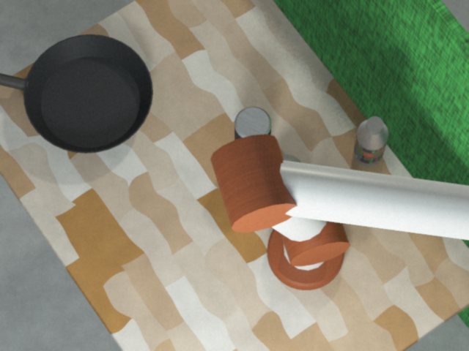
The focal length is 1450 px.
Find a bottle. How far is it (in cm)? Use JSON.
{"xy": [371, 142], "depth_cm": 258.0}
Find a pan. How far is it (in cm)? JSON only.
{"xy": [86, 93], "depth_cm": 272.6}
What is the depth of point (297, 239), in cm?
238.4
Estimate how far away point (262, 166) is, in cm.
213.6
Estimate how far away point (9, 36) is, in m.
3.666
